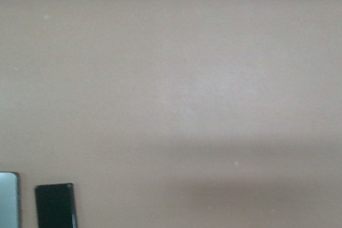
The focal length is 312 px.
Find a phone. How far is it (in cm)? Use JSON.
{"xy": [50, 213], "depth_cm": 57.3}
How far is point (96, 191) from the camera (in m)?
0.571
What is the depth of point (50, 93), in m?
0.568
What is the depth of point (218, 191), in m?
0.554
